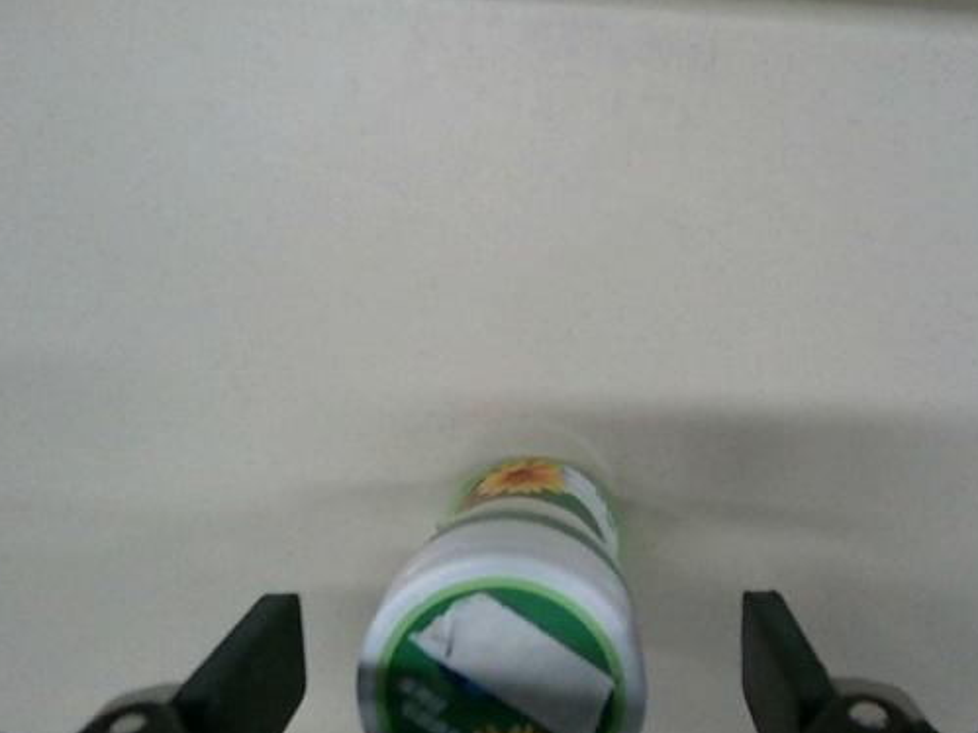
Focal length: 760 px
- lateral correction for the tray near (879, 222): right
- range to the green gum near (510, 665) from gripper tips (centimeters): 2.4
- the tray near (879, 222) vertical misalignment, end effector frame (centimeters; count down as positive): -7.9
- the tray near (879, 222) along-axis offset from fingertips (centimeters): 6.8
